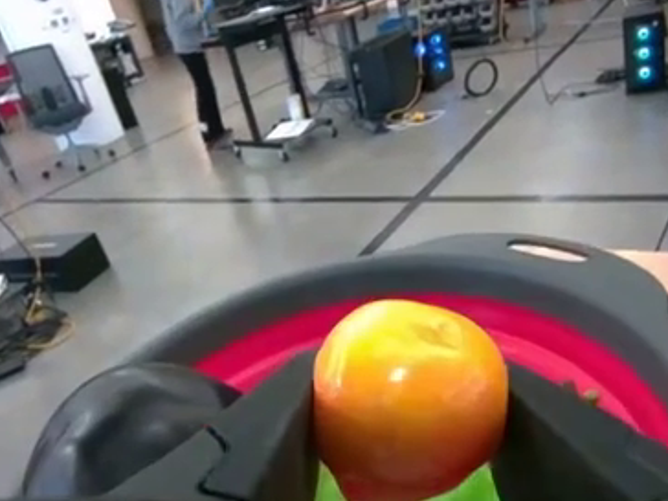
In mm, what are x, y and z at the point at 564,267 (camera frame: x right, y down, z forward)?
(82, 6, 210)

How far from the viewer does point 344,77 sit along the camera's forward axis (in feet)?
16.041

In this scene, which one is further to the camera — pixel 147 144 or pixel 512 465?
pixel 147 144

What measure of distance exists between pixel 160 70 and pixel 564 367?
6884 millimetres

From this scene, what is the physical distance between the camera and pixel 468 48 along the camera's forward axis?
561.7 centimetres

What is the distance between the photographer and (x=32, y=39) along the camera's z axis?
5099 mm

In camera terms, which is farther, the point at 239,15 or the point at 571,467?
the point at 239,15

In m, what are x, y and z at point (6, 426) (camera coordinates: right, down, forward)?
(-1.172, 0.632, 2.116)

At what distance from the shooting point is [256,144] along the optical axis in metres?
4.232

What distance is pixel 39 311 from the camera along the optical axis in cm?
283.1

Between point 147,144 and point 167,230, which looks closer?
point 167,230

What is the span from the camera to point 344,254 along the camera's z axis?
8.838ft

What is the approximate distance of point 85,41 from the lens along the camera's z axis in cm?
519.2

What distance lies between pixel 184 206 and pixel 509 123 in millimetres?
2115

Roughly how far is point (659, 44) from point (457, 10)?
7.262 ft

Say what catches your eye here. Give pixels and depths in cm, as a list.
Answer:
- small orange fruit (410,397): 8.2 cm

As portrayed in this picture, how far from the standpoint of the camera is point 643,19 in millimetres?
3544

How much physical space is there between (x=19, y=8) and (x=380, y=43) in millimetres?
3072
